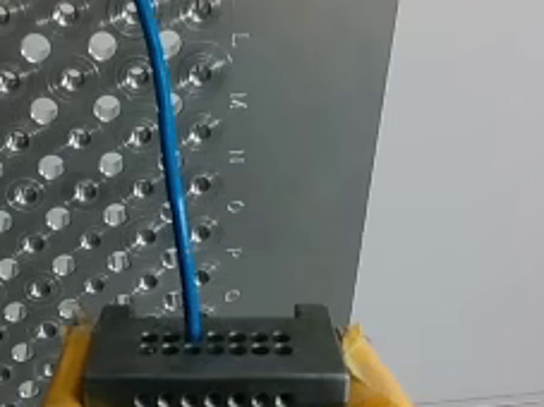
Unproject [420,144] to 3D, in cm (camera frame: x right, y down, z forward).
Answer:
(18.8, -7.4, 95.2)

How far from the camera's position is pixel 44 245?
25.1 cm

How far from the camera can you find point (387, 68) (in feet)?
0.801

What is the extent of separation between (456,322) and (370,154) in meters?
0.999

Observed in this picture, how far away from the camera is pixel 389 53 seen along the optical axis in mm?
242

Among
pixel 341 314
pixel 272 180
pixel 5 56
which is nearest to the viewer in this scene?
pixel 5 56

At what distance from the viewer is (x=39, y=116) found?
227 mm

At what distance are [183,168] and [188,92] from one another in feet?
0.091

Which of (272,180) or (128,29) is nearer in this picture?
(128,29)

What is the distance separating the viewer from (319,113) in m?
0.247

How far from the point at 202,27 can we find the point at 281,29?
25mm

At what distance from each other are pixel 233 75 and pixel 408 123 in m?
0.698

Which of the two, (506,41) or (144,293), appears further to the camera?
(506,41)

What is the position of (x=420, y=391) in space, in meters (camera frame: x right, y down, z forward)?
(0.260, 0.330, 1.280)

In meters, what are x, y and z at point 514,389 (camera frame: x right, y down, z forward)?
(0.426, 0.329, 1.309)

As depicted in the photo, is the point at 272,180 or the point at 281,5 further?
the point at 272,180

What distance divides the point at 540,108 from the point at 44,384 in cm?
81.6

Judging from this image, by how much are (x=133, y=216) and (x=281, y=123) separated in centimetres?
6.1

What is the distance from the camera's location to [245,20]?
0.742 ft

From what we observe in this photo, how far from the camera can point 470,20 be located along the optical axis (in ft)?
2.709

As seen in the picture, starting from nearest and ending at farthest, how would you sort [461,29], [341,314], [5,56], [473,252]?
[5,56], [341,314], [461,29], [473,252]

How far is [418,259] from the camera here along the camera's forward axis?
1.099 m

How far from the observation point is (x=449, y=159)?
98.5 centimetres
